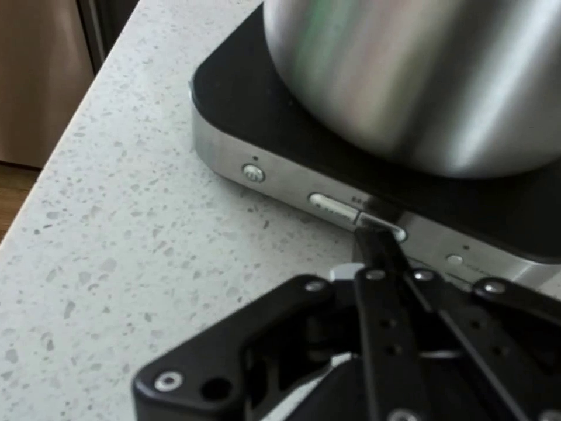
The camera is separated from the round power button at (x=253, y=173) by 174 mm.
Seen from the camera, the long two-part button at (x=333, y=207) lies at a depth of 171 mm.
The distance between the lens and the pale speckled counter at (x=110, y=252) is 167 mm.
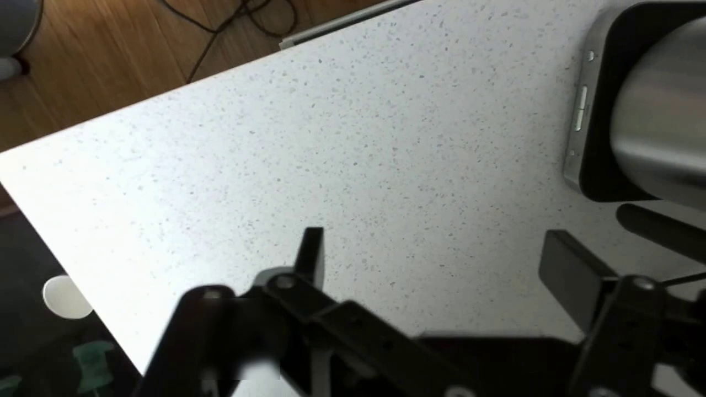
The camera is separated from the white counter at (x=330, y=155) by 382 mm.
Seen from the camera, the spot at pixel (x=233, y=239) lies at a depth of 402 mm.
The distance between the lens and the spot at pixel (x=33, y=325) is 736 mm.
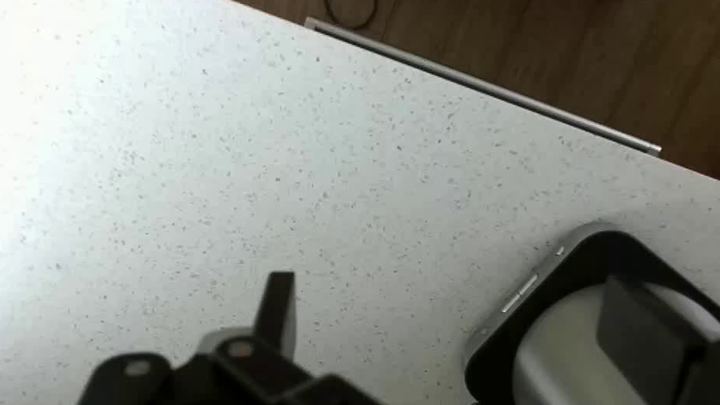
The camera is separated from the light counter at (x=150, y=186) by 462 mm.
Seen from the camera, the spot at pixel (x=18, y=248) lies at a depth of 482 mm.
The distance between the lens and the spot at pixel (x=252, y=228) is 467 mm.
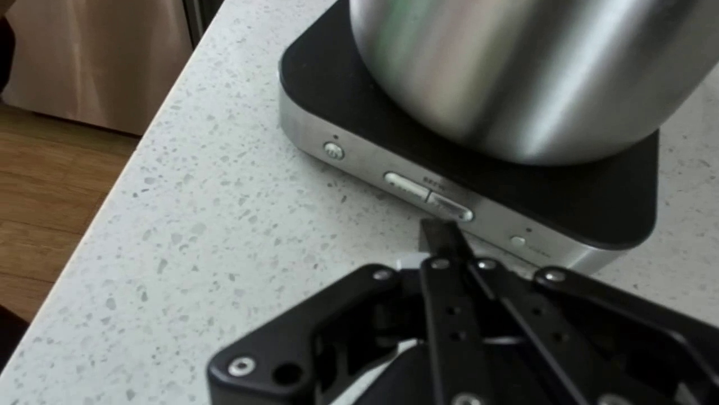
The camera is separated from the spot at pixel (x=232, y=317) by 154 mm.
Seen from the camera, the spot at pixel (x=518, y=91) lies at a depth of 144 mm.
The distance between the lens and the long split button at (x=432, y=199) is 176 mm.
